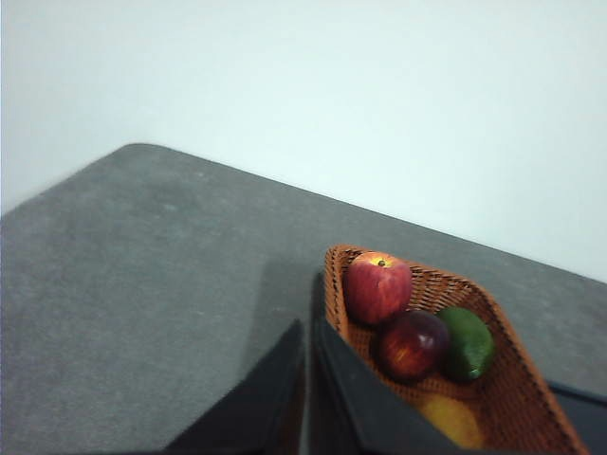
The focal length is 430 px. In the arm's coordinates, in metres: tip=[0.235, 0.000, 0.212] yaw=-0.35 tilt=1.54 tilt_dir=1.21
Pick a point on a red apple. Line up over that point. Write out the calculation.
Red apple: at (378, 287)
Spot straight below the gripper: below the image
Error right in the image ≈ 0.101 m
Error up in the image ≈ 0.257 m
Image right, in the arm's axes = (cos(yaw), sin(yaw)) = (cos(-0.35), sin(-0.35)) = (0.939, -0.343)
Image up, in the arm's axes = (-sin(yaw), cos(yaw)) = (0.343, 0.939)
Move = error right × image right + error up × image up = 0.101 × (0.939, -0.343) + 0.257 × (0.343, 0.939) = (0.183, 0.207) m
Goal = tip + move = (0.235, 0.000) + (0.183, 0.207) = (0.418, 0.207) m
Distance to move = √(0.183² + 0.207²) = 0.276 m
Already lined up (within 0.02 m)? 0.276 ≥ 0.02, so no
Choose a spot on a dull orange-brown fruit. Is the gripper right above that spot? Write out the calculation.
Dull orange-brown fruit: at (450, 419)
Spot straight below the gripper: below the image
Error right in the image ≈ 0.143 m
Error up in the image ≈ 0.129 m
Image right, in the arm's axes = (cos(yaw), sin(yaw)) = (cos(-0.35), sin(-0.35)) = (0.939, -0.343)
Image up, in the arm's axes = (-sin(yaw), cos(yaw)) = (0.343, 0.939)
Move = error right × image right + error up × image up = 0.143 × (0.939, -0.343) + 0.129 × (0.343, 0.939) = (0.179, 0.072) m
Goal = tip + move = (0.235, 0.000) + (0.179, 0.072) = (0.414, 0.072) m
Distance to move = √(0.179² + 0.072²) = 0.193 m
Lined up (within 0.02 m)? 0.193 ≥ 0.02, so no
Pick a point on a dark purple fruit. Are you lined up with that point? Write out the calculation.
Dark purple fruit: at (413, 346)
Spot straight below the gripper: below the image
Error right in the image ≈ 0.129 m
Error up in the image ≈ 0.198 m
Image right, in the arm's axes = (cos(yaw), sin(yaw)) = (cos(-0.35), sin(-0.35)) = (0.939, -0.343)
Image up, in the arm's axes = (-sin(yaw), cos(yaw)) = (0.343, 0.939)
Move = error right × image right + error up × image up = 0.129 × (0.939, -0.343) + 0.198 × (0.343, 0.939) = (0.189, 0.142) m
Goal = tip + move = (0.235, 0.000) + (0.189, 0.142) = (0.424, 0.142) m
Distance to move = √(0.189² + 0.142²) = 0.236 m
Lined up (within 0.02 m)? 0.236 ≥ 0.02, so no
